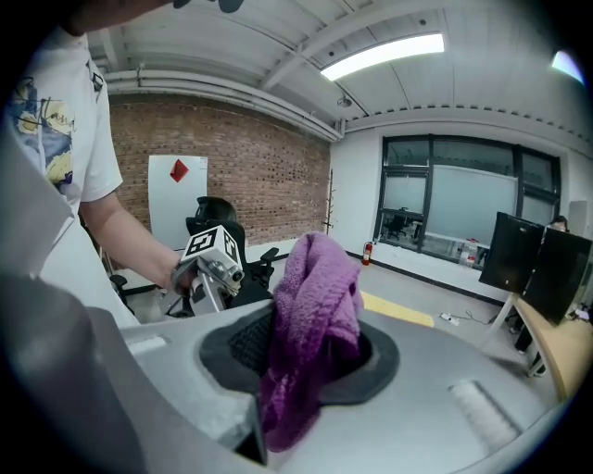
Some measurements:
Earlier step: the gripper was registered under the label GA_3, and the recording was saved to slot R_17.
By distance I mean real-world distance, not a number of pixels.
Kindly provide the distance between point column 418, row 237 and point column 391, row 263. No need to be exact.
A straight line from point column 418, row 237 to point column 391, row 263 would be 0.7 meters long.

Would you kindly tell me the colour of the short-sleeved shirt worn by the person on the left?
The shirt is mainly white.

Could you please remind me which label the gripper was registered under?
GA_3

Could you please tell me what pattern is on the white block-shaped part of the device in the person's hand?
Black-and-white square marker pattern

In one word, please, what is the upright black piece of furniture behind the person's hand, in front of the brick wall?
Chair

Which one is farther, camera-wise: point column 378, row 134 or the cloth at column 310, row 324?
Depth comparison of point column 378, row 134 and the cloth at column 310, row 324: the farther is point column 378, row 134.

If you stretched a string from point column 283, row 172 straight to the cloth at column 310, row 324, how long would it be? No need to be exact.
The straight-line distance between point column 283, row 172 and the cloth at column 310, row 324 is 2.4 meters.

